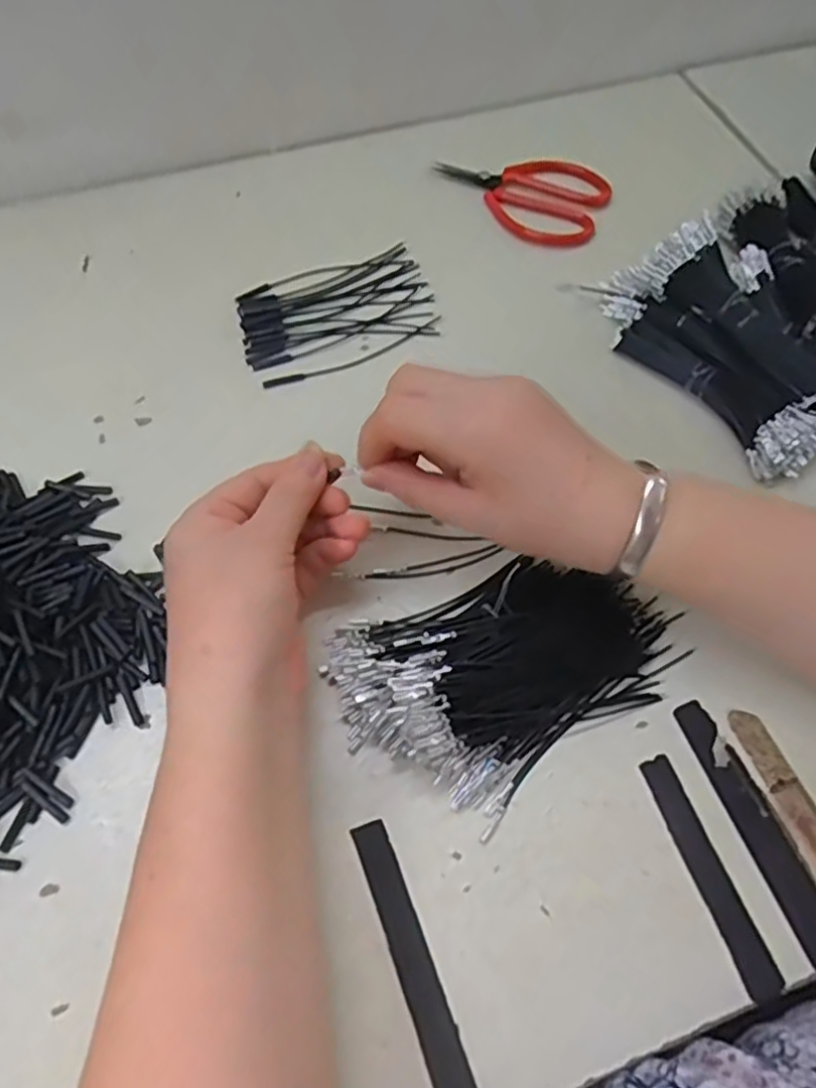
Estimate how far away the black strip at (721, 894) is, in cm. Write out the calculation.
Edges: (652, 760), (772, 999)
Actual span across the view: about 11.5 cm
Span in pixels = sqrt((772 - 652)^2 + (999 - 760)^2) = 267 px
Focal length: about 700 px
Depth = focal length * actual span / span in pixels = 700 * 11.5 / 267 = 30.1 cm
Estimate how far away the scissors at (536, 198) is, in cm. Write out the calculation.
Edges: (437, 173), (597, 173)
Actual span across the view: about 11.6 cm
Span in pixels = 597 - 437 = 160 px
Depth = focal length * actual span / span in pixels = 700 * 11.6 / 160 = 50.8 cm
